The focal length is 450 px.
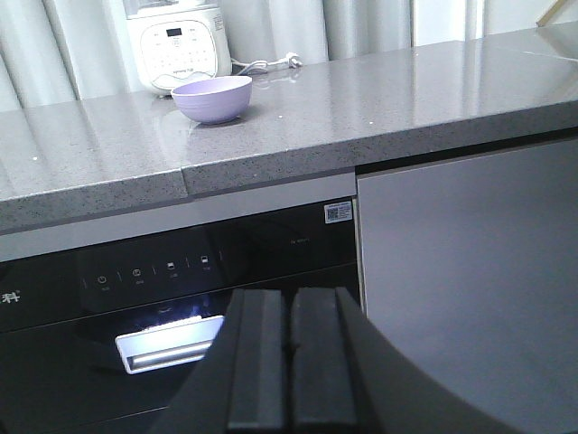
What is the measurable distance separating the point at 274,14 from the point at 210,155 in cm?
67.1

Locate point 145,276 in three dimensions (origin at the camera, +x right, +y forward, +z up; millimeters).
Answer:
(-207, 638, -104)

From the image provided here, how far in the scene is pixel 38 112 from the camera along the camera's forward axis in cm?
104.7

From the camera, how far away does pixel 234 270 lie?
0.654 metres

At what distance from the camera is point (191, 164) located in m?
0.576

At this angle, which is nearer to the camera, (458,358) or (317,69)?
(458,358)

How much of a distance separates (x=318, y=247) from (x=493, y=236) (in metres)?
0.272

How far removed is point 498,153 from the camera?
0.637 metres

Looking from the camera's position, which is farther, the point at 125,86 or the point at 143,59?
the point at 125,86

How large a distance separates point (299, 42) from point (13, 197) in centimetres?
80.8

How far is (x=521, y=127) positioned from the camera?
0.618 meters

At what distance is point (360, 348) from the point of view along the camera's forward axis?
8.6cm

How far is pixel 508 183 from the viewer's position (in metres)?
0.658

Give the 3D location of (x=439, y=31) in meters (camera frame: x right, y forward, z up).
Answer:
(0.387, 1.183, 0.451)

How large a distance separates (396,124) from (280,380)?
0.570m

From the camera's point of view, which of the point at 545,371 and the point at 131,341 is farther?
the point at 545,371

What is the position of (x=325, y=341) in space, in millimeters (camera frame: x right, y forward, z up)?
(7, 91, -28)

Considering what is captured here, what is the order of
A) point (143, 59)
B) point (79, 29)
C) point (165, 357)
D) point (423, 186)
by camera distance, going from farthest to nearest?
point (79, 29)
point (143, 59)
point (165, 357)
point (423, 186)

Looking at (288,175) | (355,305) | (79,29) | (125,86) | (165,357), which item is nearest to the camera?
(355,305)

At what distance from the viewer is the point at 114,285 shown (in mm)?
637

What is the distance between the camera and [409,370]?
0.262 feet

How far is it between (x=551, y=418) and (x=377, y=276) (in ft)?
1.732

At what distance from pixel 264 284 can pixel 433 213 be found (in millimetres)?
270
